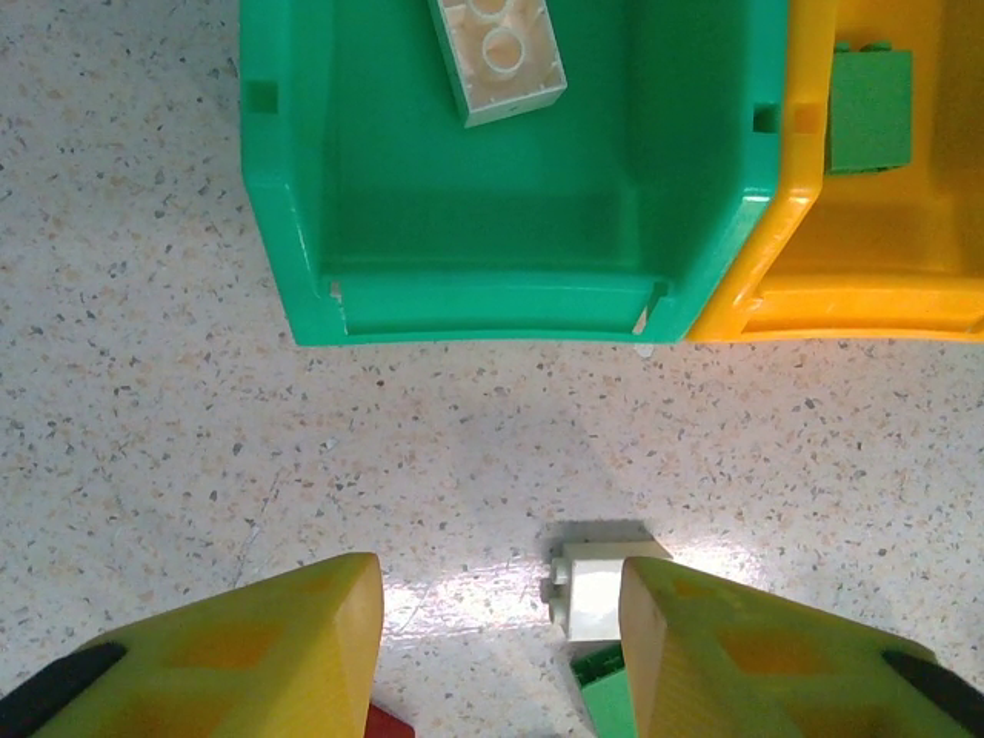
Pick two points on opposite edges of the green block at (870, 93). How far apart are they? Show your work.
Actual span ≈ 4.3 cm
Opposite edges: (869, 172), (871, 46)
Span in pixels = √((871 - 869)² + (172 - 46)²) = 126 px
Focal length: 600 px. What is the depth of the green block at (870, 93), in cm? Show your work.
Distance from the camera = focal length × actual span / span in pixels = 600 × 4.3 / 126 = 20.5 cm
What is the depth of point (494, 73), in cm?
18.0
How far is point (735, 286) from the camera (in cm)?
16.8
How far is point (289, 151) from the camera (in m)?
0.127
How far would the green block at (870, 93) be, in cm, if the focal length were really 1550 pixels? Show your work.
Distance from the camera = focal length × actual span / span in pixels = 1550 × 4.3 / 126 = 52.9 cm
